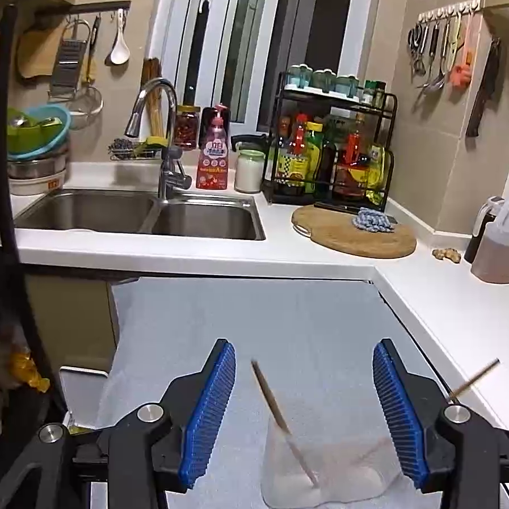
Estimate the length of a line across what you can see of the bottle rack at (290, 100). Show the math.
True span ≈ 41.6 cm
Edge pixels: (268, 136), (392, 153)
Span in pixels = sqrt((392 - 268)^2 + (153 - 136)^2) = 125 px
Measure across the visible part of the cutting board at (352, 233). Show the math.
True span ≈ 33.8 cm
Edge pixels: (291, 221), (415, 247)
Span in pixels = sqrt((415 - 291)^2 + (247 - 221)^2) = 127 px
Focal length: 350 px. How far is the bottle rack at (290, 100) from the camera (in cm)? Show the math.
Distance = focal length * true span / span in pixels = 350 * 41.6 / 125 = 116.5 cm
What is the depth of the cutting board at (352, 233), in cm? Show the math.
Distance = focal length * true span / span in pixels = 350 * 33.8 / 127 = 93.1 cm
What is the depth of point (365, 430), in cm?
42.1
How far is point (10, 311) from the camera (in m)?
0.58
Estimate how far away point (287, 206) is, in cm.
108.2
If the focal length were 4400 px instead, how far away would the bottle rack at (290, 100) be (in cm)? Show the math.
Distance = focal length * true span / span in pixels = 4400 * 41.6 / 125 = 1464.3 cm
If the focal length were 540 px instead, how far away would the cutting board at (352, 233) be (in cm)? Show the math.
Distance = focal length * true span / span in pixels = 540 * 33.8 / 127 = 143.7 cm
